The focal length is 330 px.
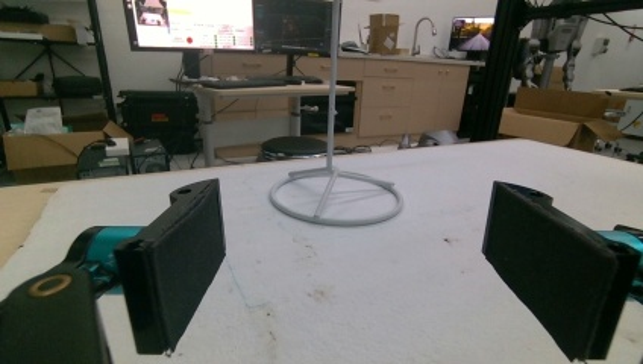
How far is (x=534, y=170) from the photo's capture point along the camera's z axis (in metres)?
0.475

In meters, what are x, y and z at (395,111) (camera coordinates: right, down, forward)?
(0.707, -0.684, 3.183)

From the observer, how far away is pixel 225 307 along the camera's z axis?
0.190m

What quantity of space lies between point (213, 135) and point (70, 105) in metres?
1.470

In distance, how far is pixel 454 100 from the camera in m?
3.476

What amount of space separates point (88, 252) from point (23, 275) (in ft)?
0.645

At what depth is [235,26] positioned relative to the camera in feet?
5.412

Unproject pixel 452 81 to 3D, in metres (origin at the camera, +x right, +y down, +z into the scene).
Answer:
(1.342, -1.038, 3.367)

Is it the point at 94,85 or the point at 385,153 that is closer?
the point at 385,153

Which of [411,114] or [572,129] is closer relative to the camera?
[572,129]

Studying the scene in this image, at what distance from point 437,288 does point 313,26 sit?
1.939 m

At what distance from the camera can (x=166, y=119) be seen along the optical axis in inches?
101.36

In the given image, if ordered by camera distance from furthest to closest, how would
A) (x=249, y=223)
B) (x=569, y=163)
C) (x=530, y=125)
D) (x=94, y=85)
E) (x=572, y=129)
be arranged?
(x=94, y=85) > (x=530, y=125) > (x=572, y=129) > (x=569, y=163) > (x=249, y=223)

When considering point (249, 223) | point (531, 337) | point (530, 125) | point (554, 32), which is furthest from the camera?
point (554, 32)

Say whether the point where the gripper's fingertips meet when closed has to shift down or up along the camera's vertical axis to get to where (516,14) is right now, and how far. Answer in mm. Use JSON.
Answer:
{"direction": "up", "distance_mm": 694}

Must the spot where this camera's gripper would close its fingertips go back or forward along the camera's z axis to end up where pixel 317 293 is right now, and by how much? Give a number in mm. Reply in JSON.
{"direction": "forward", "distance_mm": 91}

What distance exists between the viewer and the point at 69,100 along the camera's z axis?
2430 millimetres

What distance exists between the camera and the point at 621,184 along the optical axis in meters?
0.434

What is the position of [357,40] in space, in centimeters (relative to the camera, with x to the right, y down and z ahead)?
(32.8, -132.3, 305.8)

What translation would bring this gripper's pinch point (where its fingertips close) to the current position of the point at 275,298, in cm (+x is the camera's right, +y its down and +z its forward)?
(-3.8, 6.3, 8.5)

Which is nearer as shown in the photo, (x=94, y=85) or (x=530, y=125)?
(x=530, y=125)

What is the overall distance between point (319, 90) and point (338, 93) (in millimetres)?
123

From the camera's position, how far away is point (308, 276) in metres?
0.220

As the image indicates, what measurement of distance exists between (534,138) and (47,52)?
3.352 m

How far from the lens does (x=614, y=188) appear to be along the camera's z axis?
1.364 feet

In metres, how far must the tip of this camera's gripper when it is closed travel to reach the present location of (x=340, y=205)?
0.217

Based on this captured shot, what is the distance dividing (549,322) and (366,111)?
3.064 meters
